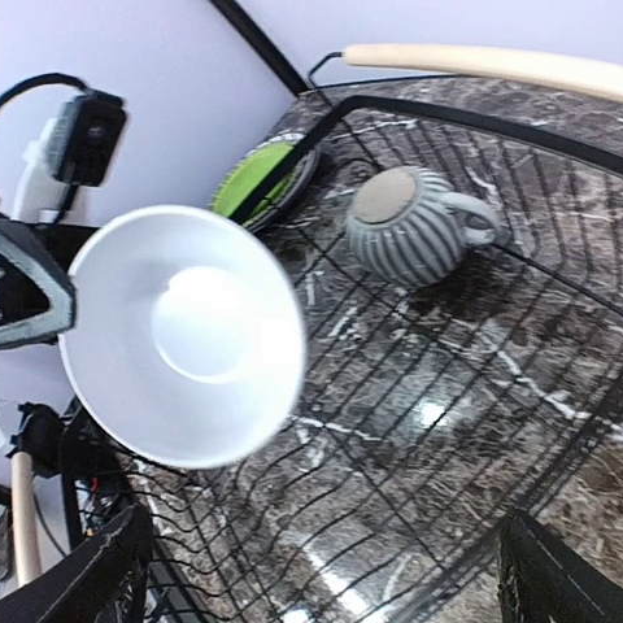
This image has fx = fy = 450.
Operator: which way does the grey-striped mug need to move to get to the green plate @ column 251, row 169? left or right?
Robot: left
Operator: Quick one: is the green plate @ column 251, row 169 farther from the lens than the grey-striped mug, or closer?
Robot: farther
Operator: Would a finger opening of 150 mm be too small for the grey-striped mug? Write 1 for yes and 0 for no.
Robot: 0
